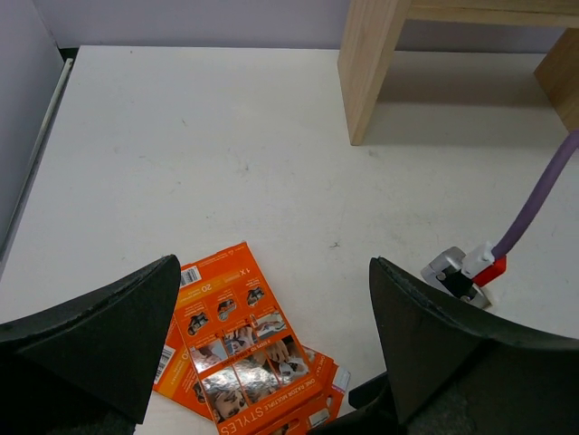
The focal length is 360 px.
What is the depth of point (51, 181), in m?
0.478
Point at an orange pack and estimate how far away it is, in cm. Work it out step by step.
Location: (256, 376)
Opposite edges: (193, 364), (284, 315)
Span in the image = √((284 − 193)² + (364 − 315)²) = 103 px
True span ≈ 9.8 cm
Distance = focal length × true span / span in the image = 360 × 9.8 / 103 = 34.3 cm
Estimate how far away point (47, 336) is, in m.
0.067
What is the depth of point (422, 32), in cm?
64.8
